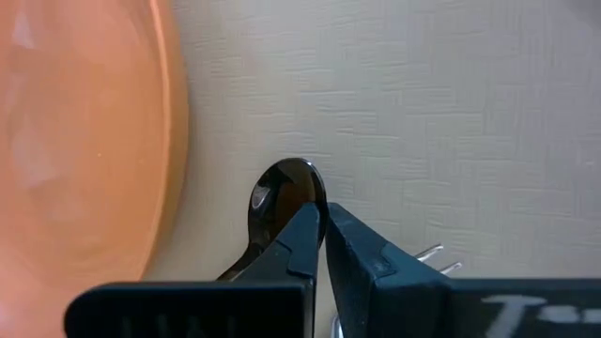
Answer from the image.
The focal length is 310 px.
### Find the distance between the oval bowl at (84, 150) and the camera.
It's about 0.166 metres away.

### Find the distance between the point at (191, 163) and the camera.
It's about 0.145 metres away.

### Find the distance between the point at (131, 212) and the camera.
It's about 0.158 metres away.

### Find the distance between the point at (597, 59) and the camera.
It's about 0.088 metres away.

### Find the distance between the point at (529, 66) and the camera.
It's about 0.093 metres away.

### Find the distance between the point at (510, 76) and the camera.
It's about 0.096 metres away.

